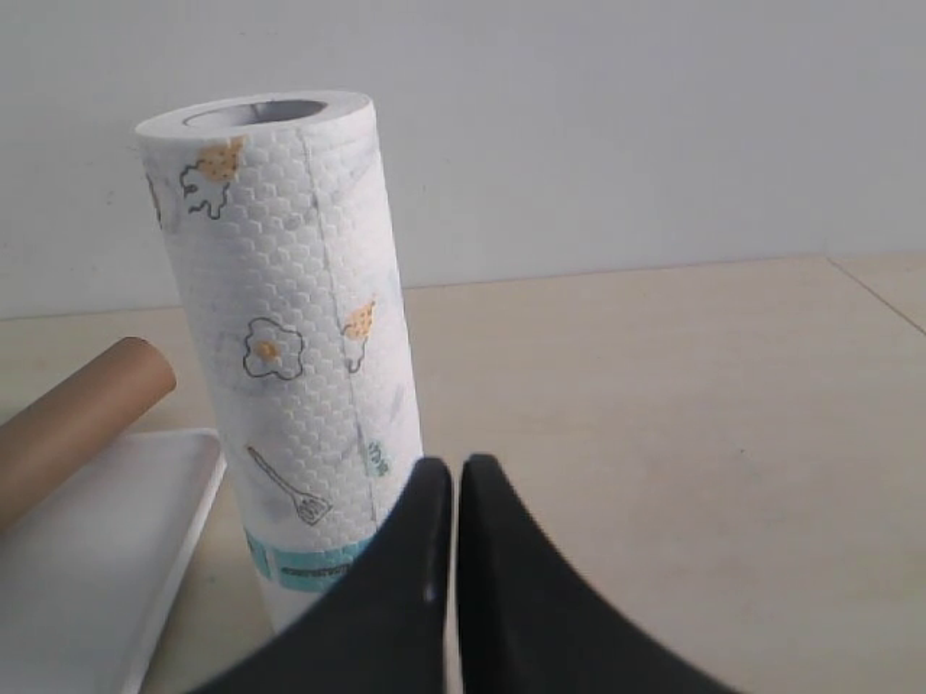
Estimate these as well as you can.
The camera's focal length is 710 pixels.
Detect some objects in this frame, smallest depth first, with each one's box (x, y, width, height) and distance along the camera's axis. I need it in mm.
1. white paper towel roll: [136, 93, 286, 537], 226 mm
2. white tray: [0, 429, 224, 265], 390 mm
3. brown cardboard tube: [0, 337, 177, 195], 440 mm

